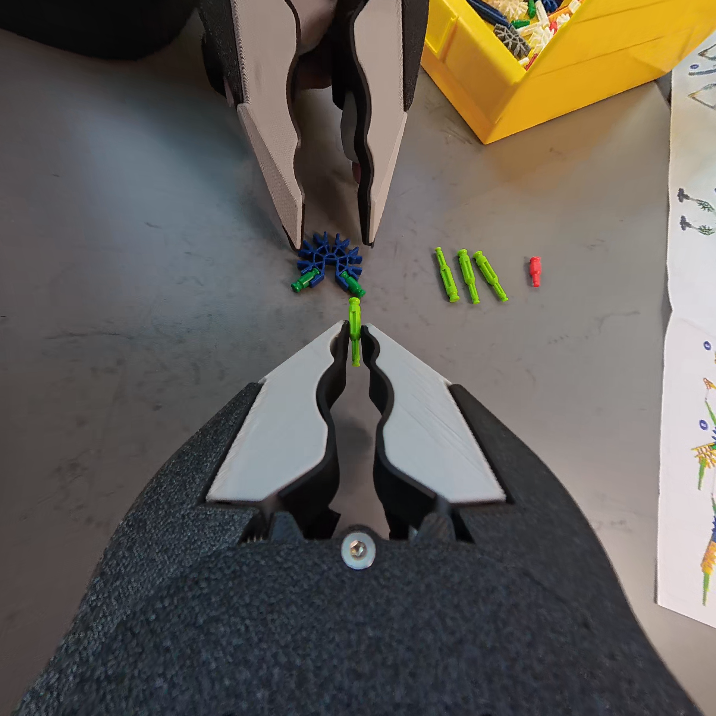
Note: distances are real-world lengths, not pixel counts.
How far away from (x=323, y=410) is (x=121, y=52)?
269mm

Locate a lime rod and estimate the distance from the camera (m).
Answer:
(354, 336), 0.138 m

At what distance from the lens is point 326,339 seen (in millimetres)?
119

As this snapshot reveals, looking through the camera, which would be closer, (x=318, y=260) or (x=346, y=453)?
(x=346, y=453)

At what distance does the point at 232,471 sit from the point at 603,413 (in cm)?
21.7

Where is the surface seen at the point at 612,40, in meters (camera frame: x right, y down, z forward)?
(0.162, -0.202, 0.191)

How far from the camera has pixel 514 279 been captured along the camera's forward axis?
20.3cm

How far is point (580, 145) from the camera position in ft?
0.837

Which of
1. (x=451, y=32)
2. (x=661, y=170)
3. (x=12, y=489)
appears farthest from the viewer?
(x=661, y=170)

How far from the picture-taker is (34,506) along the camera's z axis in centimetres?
12.3

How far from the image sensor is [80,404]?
136 millimetres

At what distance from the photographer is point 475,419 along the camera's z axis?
8.3 centimetres

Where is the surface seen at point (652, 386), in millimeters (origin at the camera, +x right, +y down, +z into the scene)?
(195, 19, 199)

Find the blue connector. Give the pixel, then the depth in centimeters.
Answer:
(330,260), 17.3 centimeters

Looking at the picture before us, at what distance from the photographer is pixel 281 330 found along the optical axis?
0.164 meters

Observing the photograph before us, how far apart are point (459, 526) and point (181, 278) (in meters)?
0.171

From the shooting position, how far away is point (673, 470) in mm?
185

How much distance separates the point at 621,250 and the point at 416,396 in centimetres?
24.9

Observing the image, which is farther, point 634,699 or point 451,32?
point 451,32
